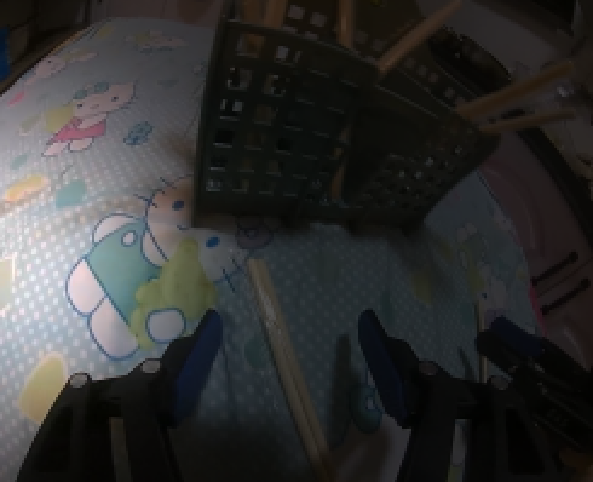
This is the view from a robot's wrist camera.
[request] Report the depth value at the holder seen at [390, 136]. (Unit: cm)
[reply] 12.7
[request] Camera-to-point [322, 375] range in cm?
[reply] 11.8
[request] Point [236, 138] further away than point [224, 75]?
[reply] Yes.
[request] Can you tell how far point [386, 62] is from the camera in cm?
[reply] 13.8
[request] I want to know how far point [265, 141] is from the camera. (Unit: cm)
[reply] 11.3
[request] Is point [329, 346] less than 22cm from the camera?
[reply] Yes.
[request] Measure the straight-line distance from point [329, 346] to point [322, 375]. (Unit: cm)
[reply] 1.6
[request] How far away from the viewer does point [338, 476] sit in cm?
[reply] 8.9
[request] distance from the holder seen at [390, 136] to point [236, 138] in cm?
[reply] 7.9
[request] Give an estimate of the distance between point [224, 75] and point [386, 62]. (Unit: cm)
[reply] 11.7
